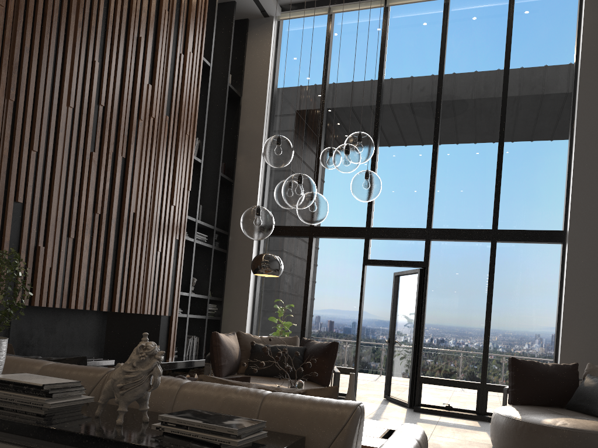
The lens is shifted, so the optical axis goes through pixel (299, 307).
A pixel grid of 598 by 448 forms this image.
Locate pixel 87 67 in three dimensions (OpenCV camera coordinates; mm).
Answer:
(-1968, -2226, 4752)

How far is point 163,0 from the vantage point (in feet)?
18.7

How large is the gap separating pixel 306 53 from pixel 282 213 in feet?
8.29

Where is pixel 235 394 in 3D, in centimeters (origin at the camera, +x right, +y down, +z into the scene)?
(-22, 30, 176)

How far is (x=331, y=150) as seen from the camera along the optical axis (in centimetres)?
393

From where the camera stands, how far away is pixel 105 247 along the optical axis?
5171mm

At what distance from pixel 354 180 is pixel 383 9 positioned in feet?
17.1

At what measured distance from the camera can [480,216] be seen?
6963 mm

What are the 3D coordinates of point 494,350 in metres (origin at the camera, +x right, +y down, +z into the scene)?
(2.61, 0.58, 6.80)

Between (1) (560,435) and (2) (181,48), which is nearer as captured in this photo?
(1) (560,435)

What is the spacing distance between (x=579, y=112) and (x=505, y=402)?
3809 millimetres

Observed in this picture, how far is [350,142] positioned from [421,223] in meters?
3.92

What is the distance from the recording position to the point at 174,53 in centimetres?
603

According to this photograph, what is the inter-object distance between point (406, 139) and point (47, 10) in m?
4.79

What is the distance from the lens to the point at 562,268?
649 centimetres

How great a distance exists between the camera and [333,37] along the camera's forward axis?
7.84 m

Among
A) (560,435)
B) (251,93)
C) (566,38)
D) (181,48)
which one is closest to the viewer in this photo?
(560,435)

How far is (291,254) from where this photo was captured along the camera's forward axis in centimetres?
786

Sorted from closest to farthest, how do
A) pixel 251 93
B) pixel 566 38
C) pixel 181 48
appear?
pixel 181 48 → pixel 566 38 → pixel 251 93

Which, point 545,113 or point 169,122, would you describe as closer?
point 169,122

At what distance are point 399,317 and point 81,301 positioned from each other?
181 inches

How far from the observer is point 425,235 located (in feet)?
23.3

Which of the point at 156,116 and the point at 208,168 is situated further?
the point at 208,168
